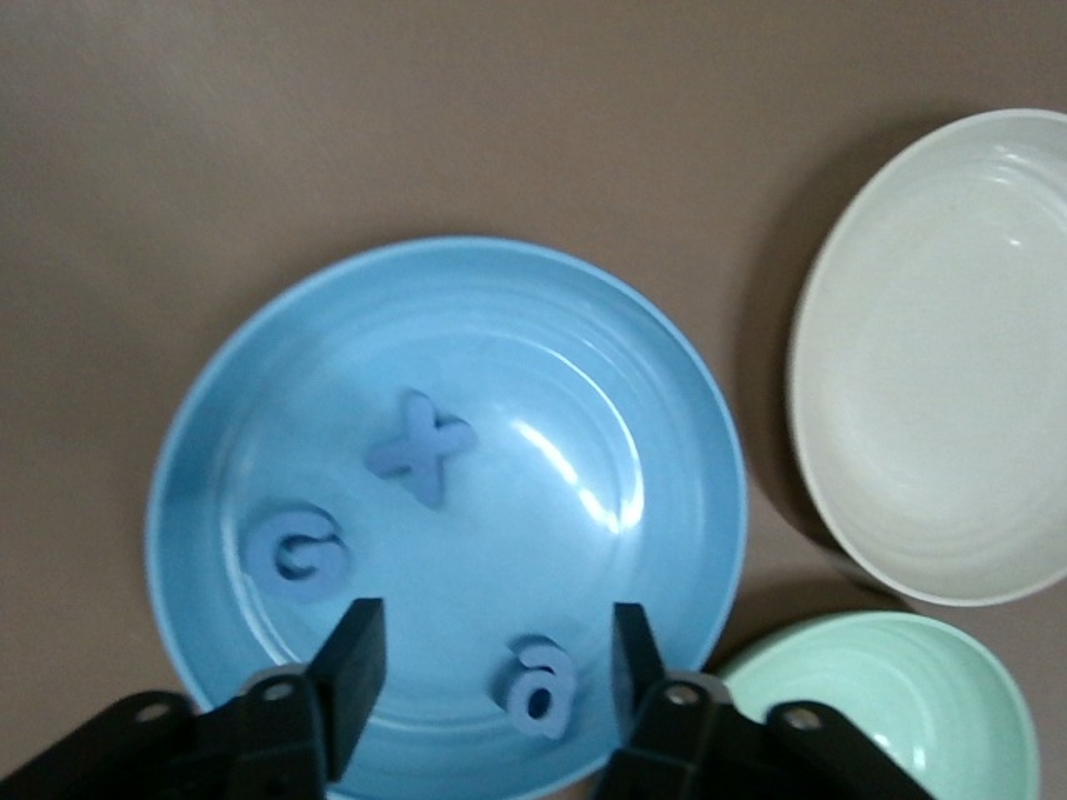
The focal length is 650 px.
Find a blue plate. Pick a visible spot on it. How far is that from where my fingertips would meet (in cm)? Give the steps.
Where the fingertips would meet: pixel (498, 651), depth ≈ 16.4 cm
Blue plate: pixel (460, 429), depth ≈ 21.9 cm
Forward = object depth - fingertip depth = 21.9 - 16.4 = 5.5 cm
Right of the fingertips ≈ -1.6 cm
Down from the fingertips ≈ -5.5 cm
Straight-line distance = √(forward² + right² + down²) = √(5.5² + (-1.6)² + (-5.5)²) = 7.9 cm
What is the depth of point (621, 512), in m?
0.243
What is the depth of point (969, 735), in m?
0.286
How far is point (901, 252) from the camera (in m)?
0.258
